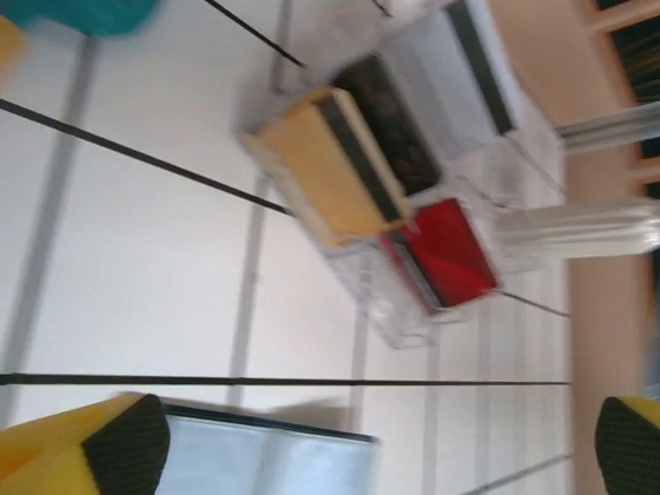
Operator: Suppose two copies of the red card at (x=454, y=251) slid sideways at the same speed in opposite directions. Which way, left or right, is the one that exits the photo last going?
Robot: left
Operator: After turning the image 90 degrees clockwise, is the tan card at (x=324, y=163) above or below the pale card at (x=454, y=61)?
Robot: above
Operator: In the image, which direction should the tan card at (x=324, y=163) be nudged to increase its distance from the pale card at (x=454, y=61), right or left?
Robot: left
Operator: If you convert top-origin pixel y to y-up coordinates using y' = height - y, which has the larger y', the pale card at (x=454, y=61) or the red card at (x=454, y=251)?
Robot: the pale card
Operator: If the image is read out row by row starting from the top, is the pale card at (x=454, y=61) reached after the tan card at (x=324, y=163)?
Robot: no
